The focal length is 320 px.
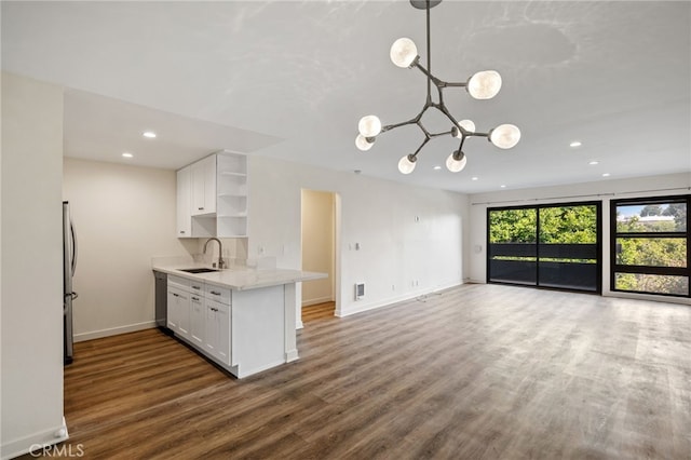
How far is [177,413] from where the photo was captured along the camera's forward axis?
2494 millimetres

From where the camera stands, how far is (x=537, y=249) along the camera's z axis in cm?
790

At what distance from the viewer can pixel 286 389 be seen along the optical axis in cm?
288

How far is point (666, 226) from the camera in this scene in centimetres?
632

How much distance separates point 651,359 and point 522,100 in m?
3.32

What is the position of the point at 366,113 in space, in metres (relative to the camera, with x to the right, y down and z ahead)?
(0.19, -1.05, 2.87)

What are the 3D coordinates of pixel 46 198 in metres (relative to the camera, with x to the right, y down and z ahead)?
(-2.03, -0.22, 2.16)

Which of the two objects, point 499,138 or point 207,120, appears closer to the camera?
point 499,138

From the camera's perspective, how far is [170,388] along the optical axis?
2.90 meters

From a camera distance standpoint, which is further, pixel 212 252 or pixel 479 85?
pixel 212 252

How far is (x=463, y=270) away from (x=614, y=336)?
463cm

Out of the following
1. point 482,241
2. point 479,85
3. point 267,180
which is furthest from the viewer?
point 482,241

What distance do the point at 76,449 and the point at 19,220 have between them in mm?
1540

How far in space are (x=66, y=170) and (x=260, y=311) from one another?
3303mm

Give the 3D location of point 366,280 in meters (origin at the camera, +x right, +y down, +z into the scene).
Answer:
(0.39, 0.93, 5.86)

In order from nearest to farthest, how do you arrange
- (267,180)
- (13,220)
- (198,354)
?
(13,220) → (198,354) → (267,180)

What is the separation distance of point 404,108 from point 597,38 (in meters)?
1.32

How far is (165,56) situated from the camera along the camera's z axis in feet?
6.30

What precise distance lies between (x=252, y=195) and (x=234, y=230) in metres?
0.53

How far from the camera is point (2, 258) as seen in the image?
2.01 metres

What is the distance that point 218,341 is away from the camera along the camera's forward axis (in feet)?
10.6

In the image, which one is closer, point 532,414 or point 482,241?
point 532,414

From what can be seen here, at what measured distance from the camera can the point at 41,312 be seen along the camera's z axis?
2.14 meters
